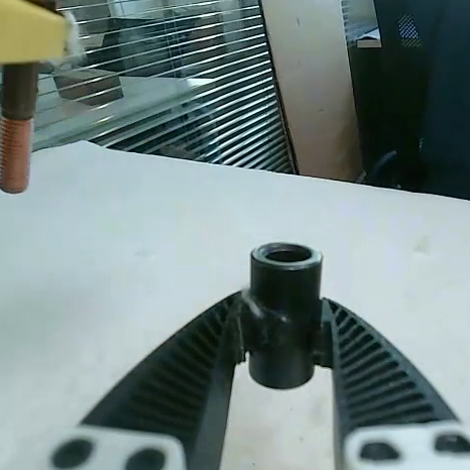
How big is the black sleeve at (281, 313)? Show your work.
Real span ≈ 4.2 cm
Endpoints: (281, 242), (281, 388)
Span in the image = 388 − 242 = 146 px
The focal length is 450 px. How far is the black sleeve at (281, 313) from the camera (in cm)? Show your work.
Depth = focal length × real span / span in the image = 450 × 4.2 / 146 = 12.9 cm
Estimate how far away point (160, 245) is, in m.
0.416
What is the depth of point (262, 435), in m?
0.238
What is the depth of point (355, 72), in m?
1.346
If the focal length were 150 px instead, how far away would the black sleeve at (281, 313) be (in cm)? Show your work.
Depth = focal length × real span / span in the image = 150 × 4.2 / 146 = 4.3 cm
